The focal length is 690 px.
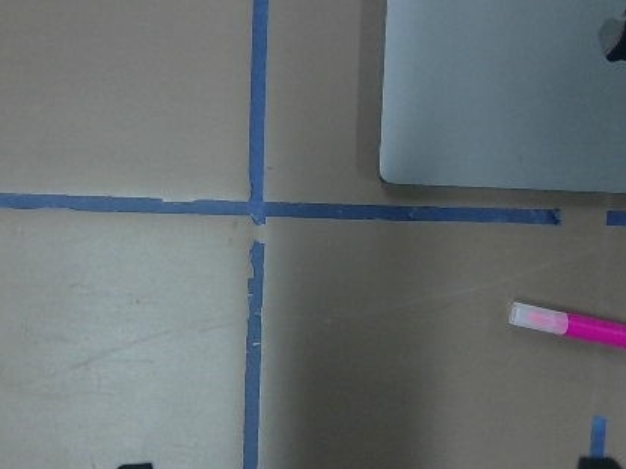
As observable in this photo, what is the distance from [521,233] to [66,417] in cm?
33.5

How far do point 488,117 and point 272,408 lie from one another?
0.245 m

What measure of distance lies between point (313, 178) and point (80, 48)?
17.6 cm

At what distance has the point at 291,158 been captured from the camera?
0.461 m

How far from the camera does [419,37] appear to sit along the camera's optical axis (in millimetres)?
449

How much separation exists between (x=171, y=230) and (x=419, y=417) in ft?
0.699

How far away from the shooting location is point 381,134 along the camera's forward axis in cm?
45.4

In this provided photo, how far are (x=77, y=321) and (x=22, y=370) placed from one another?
0.165ft

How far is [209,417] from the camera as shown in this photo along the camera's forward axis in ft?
1.552

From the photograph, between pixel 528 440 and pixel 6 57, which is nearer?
pixel 6 57

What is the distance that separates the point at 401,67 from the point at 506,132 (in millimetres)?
82

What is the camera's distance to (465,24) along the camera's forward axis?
1.475 ft

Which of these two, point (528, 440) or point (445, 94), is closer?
point (445, 94)

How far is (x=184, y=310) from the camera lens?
18.38 inches

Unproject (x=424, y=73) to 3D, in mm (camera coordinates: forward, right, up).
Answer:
(451, 73, 106)

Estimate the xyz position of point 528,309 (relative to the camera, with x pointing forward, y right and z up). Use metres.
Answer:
(0.467, 0.146, -0.051)

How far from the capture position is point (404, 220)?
1.533 feet

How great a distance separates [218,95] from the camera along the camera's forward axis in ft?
1.497

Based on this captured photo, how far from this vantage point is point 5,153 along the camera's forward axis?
454 millimetres

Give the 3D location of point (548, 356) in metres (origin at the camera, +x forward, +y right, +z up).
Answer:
(0.478, 0.163, -0.085)

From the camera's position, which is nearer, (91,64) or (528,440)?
(91,64)
